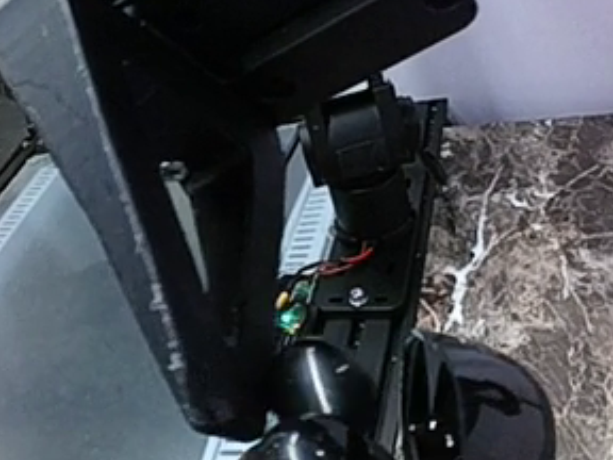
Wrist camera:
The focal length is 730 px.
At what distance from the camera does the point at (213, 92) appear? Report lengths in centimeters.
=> 14.0cm
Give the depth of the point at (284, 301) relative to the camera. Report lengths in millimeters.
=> 580mm
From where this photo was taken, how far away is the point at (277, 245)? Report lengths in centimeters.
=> 13.2cm
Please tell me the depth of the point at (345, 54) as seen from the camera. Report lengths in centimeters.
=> 14.3cm
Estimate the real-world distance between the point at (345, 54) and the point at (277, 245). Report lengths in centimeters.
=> 4.1cm
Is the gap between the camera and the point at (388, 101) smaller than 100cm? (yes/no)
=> yes
